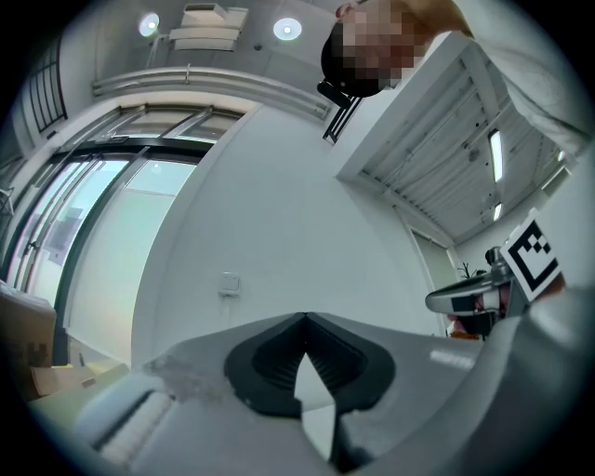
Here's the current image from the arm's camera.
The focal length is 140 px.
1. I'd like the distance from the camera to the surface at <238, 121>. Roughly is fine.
50 in
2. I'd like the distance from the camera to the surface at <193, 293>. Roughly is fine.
18 in
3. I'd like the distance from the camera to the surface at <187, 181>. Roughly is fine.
25 in
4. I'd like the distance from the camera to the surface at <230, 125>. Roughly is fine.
75 in
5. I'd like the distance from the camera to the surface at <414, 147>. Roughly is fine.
49 in
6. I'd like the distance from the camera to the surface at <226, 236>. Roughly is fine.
24 in
